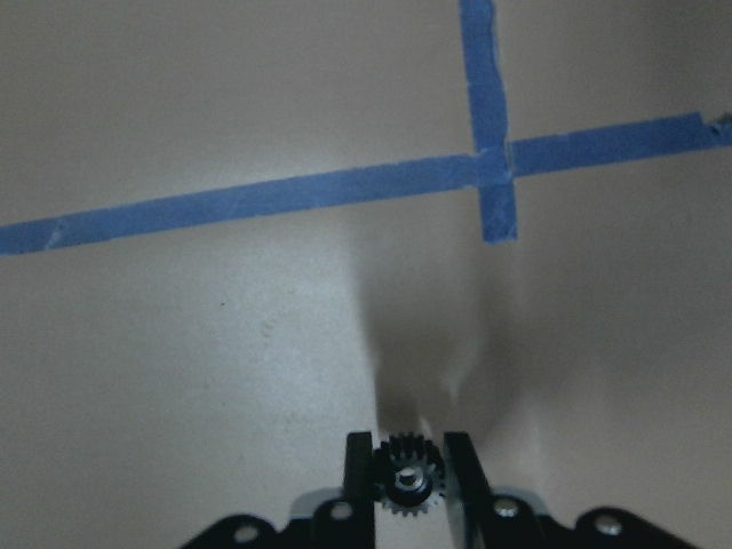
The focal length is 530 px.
If I'm looking through this camera, how far away is the point at 141,361? Tell me briefly. Looks like 17.8 centimetres.
Depth to the point at 90,180, please. Tell me briefly. Maybe 16.8 centimetres.
Depth estimate for the point at 534,469, please. Tell me briefly. Roughly 16.7 centimetres.
Give me the range from the camera to the point at 126,381. Answer in a sentence. It's roughly 18.1 centimetres from the lens.
